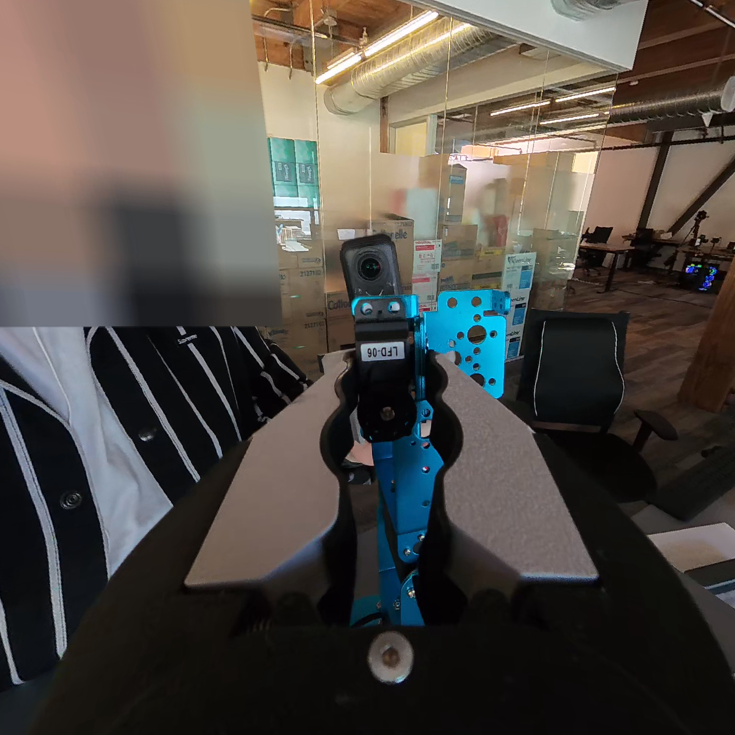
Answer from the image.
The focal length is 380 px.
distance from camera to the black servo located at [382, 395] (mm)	140
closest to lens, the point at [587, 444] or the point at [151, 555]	point at [151, 555]
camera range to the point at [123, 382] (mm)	366
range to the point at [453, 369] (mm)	119
